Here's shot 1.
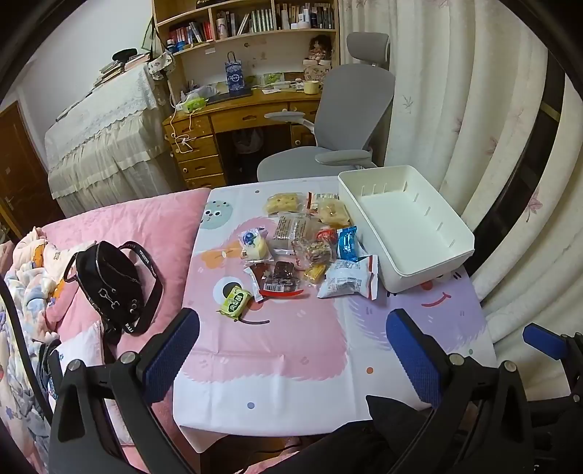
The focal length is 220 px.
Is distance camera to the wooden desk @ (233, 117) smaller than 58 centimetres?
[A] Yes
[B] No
B
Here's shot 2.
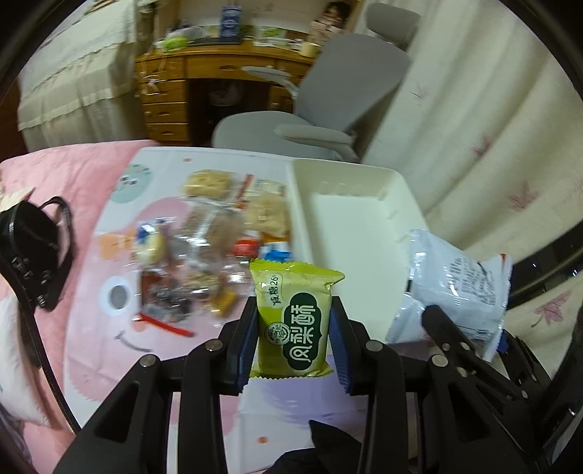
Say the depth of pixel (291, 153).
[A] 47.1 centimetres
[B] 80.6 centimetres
B
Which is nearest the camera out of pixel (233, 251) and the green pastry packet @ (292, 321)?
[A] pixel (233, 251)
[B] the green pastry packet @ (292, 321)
B
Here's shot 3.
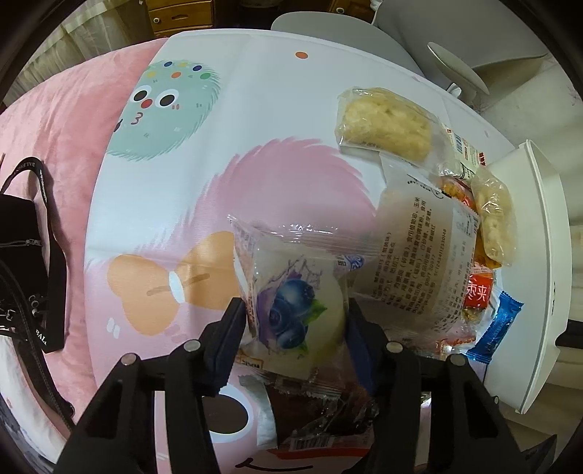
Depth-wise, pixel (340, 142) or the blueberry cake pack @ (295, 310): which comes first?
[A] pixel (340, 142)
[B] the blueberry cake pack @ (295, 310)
B
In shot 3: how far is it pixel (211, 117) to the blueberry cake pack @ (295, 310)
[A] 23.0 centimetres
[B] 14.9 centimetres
B
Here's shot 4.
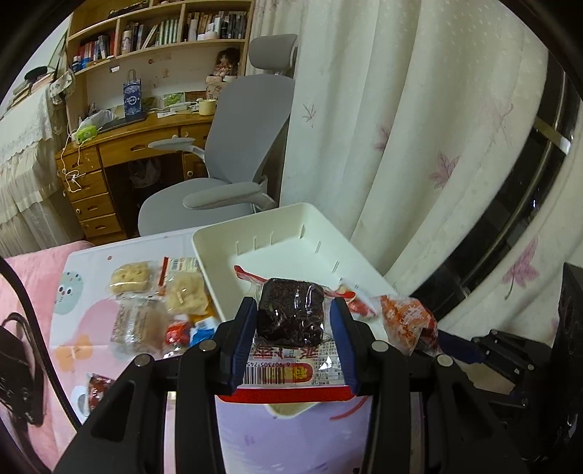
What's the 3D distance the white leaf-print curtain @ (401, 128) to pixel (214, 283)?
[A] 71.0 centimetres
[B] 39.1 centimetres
B
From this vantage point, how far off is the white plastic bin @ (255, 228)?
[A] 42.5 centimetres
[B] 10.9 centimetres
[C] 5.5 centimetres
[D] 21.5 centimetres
A
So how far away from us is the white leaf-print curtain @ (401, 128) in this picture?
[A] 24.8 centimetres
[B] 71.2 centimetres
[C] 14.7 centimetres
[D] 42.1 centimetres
A
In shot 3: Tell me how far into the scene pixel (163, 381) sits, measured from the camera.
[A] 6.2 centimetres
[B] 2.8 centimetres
A
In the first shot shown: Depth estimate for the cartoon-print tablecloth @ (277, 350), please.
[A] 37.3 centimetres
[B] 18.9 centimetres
A
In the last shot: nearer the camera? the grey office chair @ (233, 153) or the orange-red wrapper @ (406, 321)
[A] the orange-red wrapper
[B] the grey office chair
A
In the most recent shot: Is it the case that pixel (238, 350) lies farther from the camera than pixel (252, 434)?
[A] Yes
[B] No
B
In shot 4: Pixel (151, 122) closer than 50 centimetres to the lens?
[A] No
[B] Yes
A
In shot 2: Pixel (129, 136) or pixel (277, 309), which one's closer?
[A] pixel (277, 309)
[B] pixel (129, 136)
A
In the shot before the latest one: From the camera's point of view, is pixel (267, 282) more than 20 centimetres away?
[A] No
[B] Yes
A
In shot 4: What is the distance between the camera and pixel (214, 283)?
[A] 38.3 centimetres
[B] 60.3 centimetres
A
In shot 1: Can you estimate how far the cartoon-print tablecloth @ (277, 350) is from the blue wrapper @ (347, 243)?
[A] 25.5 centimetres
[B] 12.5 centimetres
A
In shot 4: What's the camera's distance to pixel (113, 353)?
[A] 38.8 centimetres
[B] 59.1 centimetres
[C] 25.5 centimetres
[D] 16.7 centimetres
C
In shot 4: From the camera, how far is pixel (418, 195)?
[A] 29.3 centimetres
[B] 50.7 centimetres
A
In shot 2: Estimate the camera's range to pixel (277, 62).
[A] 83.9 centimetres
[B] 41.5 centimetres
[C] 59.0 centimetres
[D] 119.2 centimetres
A
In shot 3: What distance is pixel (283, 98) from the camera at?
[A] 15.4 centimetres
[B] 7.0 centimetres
A
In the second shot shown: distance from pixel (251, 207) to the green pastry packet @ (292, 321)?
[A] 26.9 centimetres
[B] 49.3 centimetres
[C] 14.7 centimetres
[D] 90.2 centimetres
A
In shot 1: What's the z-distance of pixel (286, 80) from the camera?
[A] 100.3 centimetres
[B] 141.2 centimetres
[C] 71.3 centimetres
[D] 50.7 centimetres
B
